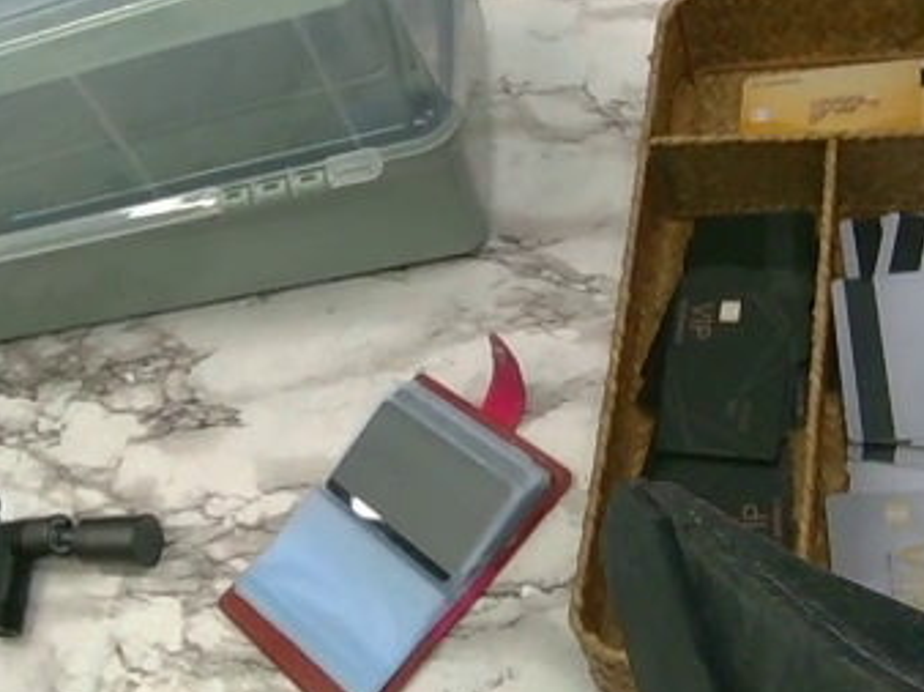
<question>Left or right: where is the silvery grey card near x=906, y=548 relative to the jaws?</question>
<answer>Right</answer>
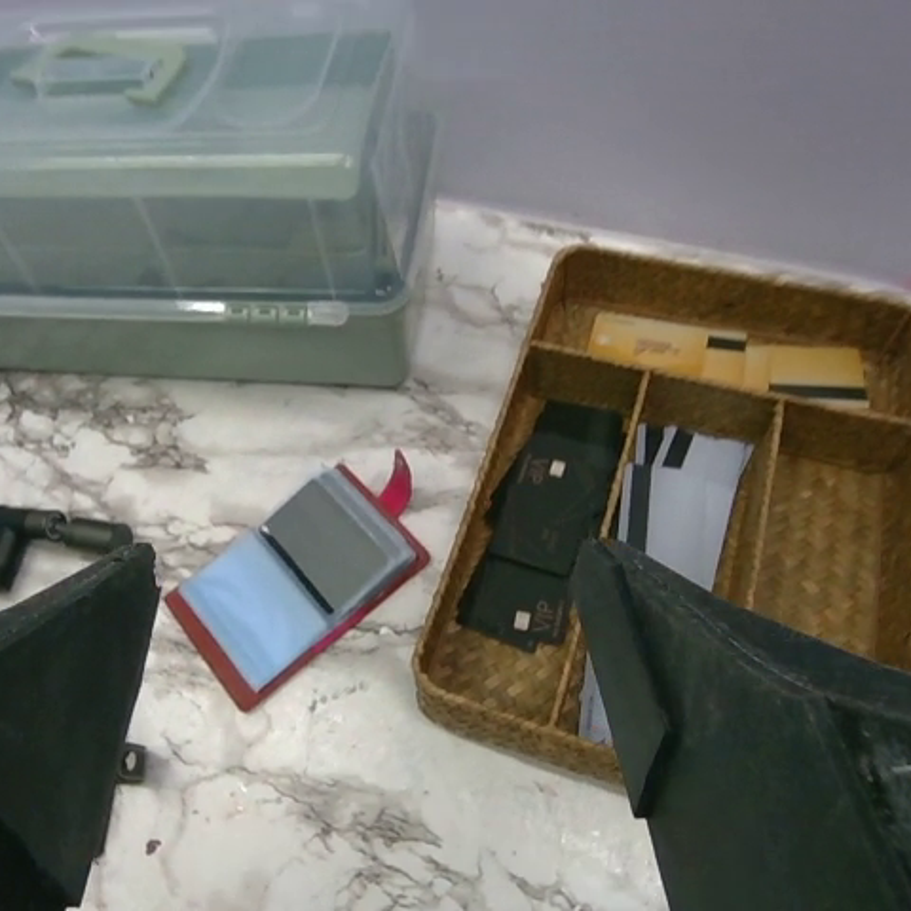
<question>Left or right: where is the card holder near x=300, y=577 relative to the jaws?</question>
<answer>Left</answer>
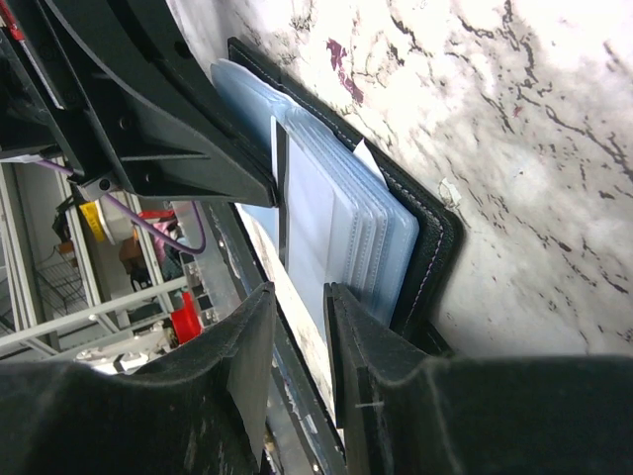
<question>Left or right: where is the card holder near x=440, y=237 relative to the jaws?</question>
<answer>Right</answer>
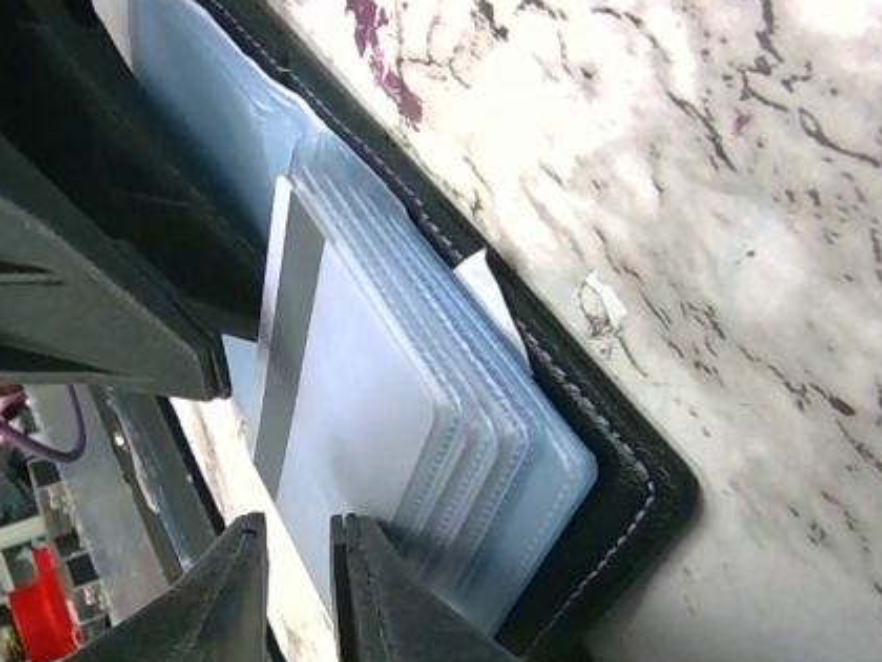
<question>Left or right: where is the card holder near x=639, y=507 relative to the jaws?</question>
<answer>Right</answer>
